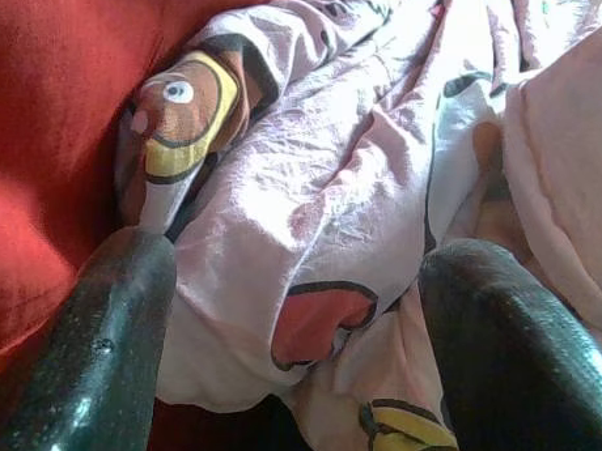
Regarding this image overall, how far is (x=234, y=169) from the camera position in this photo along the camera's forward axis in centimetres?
23.7

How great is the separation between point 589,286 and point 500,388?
181 millimetres

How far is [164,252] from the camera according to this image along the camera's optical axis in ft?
0.314

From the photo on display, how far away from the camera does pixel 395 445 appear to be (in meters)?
0.248

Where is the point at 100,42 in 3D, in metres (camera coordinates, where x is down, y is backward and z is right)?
(-0.054, -0.151, -0.059)

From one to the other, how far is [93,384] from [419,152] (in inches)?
9.28

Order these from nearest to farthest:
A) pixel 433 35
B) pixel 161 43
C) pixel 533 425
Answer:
pixel 533 425, pixel 161 43, pixel 433 35

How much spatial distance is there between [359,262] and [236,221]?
2.49 inches

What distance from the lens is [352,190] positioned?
25.2 centimetres

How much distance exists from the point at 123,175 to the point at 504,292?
0.171 meters

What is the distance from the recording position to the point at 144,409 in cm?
7.6

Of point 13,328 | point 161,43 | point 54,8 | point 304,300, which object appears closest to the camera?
point 54,8

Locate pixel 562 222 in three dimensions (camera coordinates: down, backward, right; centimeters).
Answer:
(-0.1, -23.4, 11.2)

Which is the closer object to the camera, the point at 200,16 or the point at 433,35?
the point at 200,16

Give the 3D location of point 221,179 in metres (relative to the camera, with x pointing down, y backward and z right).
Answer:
(-0.020, -0.234, -0.036)

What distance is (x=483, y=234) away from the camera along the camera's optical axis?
0.284 meters

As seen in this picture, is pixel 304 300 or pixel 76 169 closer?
pixel 76 169

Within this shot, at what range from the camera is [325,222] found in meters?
0.241

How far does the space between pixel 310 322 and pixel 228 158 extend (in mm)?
86

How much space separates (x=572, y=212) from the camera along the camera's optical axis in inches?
9.06

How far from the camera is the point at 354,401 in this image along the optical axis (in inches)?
10.65

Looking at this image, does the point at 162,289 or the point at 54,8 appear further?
the point at 54,8

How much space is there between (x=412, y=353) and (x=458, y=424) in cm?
16.5
